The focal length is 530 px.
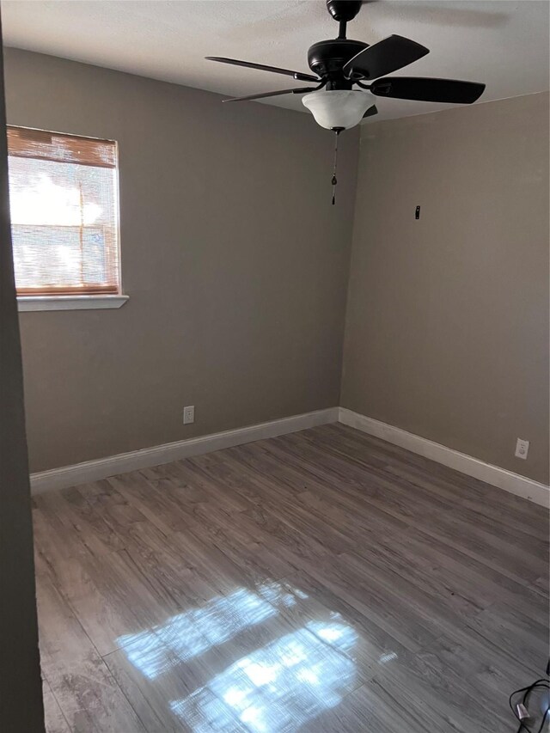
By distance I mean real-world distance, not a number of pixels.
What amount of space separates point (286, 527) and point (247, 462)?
33.2 inches

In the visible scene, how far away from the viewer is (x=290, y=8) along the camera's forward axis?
6.35 feet

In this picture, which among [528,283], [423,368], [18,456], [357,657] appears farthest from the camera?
[423,368]

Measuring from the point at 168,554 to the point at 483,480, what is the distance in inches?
82.5

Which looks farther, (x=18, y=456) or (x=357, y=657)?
(x=357, y=657)

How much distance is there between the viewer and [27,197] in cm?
270

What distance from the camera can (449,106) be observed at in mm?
3324

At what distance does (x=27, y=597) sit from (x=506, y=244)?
3224 millimetres

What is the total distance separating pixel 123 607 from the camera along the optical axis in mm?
2158

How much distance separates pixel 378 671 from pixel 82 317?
2.28 m

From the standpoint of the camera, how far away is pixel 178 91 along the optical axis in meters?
3.08

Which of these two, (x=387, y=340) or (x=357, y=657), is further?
(x=387, y=340)

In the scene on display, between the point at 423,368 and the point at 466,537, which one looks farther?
the point at 423,368

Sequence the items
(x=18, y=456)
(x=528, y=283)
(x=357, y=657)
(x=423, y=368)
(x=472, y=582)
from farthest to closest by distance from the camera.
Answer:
(x=423, y=368) > (x=528, y=283) > (x=472, y=582) > (x=357, y=657) > (x=18, y=456)

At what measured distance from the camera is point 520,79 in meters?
2.69

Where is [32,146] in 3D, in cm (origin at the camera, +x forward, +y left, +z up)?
(268, 123, 111)

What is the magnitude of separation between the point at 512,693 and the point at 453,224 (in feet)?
8.69

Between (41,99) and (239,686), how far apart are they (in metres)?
2.77

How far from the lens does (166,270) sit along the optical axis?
10.7ft

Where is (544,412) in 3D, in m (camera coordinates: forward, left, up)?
(3.12, -1.59, -0.27)

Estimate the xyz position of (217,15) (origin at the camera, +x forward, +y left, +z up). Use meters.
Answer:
(2.02, 0.22, 1.33)

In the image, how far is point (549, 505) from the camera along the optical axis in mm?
3139

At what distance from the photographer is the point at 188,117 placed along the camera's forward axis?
3.15 meters
